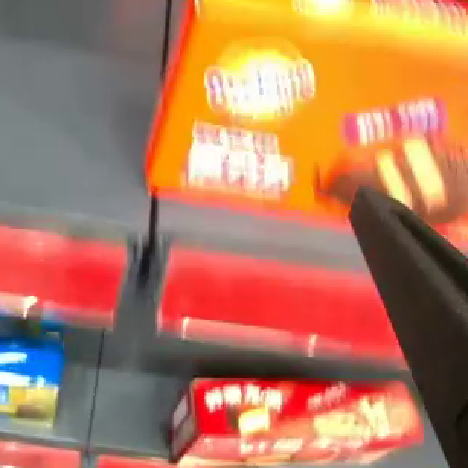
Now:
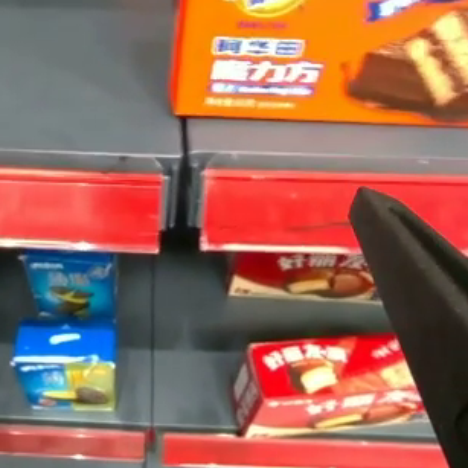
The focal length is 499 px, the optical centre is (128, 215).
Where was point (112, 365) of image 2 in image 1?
[56, 387]
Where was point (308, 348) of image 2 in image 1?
[249, 389]
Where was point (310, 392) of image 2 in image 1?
[244, 433]
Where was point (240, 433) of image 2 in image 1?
[173, 460]
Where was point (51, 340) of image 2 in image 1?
out of view
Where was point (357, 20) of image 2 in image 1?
[332, 128]
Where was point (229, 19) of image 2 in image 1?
[211, 107]
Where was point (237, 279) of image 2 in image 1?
hidden
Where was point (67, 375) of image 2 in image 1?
[10, 393]
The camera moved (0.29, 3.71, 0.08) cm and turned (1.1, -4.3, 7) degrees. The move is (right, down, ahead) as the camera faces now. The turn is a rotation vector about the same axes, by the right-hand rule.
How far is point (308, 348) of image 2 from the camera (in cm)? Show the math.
Match in image 1: (249, 389)
Lens distortion: small
With the camera's turn undone = (249, 389) rotated by (-1.1, 4.3, -7) degrees = (312, 385)
Disparity in y = 385 - 348 = 37 px
Pixels from centre = 385 - 215 = 170 px
Depth = (focal length · move down - pixels from centre · move ahead) / disparity = (499 · 3.71 - 170 · 0.08) / 37 = (1851.29 - 13.6) / 37 = 1837.69 / 37 = 49.7 cm
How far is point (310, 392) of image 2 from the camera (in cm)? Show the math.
Match in image 1: (244, 433)
Lens distortion: small
With the camera's turn undone = (244, 433) rotated by (-1.1, 4.3, -7) degrees = (313, 431)
Disparity in y = 431 - 392 = 39 px
Pixels from centre = 431 - 215 = 216 px
Depth = (focal length · move down - pixels from centre · move ahead) / disparity = (499 · 3.71 - 216 · 0.08) / 39 = (1851.29 - 17.28) / 39 = 1834.01 / 39 = 47.0 cm
